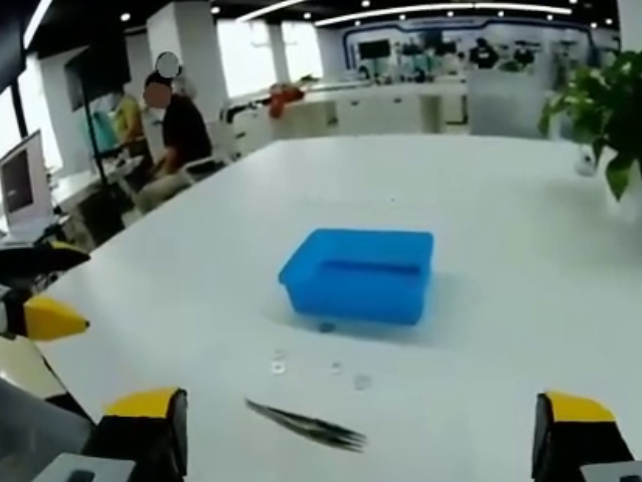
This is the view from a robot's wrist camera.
Q: Need depth of the tweezers at (x=305, y=423) from the camera. I need it in inches. Just the number.
A: 10.4
Q: If you stretched a string from the spot at (x=495, y=255) straight to the washers at (x=341, y=369), how long would it be, in inches? Just the number.
A: 10.6
Q: Need the farther of the washers at (x=341, y=369) and the container at (x=358, y=275) from the camera.
A: container
Q: Can you estimate how far the tweezers at (x=305, y=423) is from the container at (x=358, y=275), in inches? Just the number.
A: 8.6
Q: please estimate depth for the spot at (x=440, y=268)
I need it in inches. Just the number.
A: 16.5
